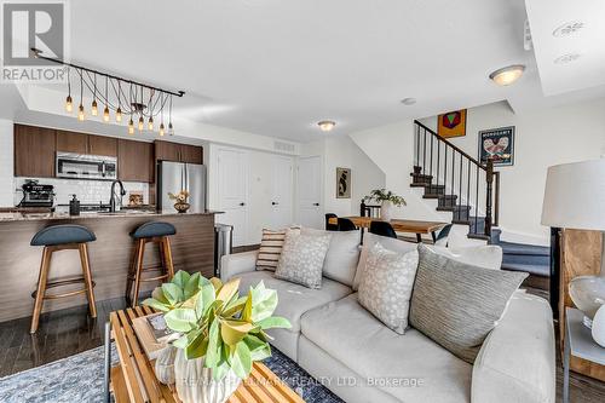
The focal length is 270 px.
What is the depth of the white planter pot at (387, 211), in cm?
390.4
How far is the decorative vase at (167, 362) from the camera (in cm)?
97.1
